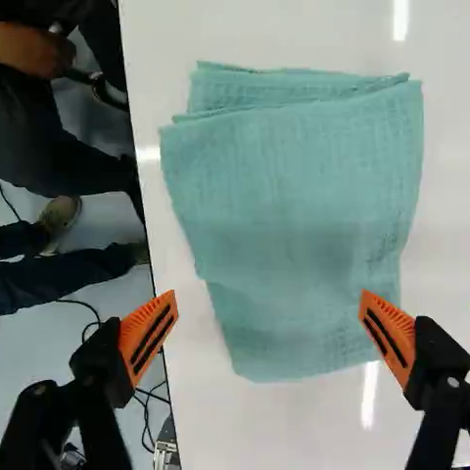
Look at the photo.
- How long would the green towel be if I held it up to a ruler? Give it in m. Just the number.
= 0.251
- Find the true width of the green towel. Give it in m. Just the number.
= 0.179
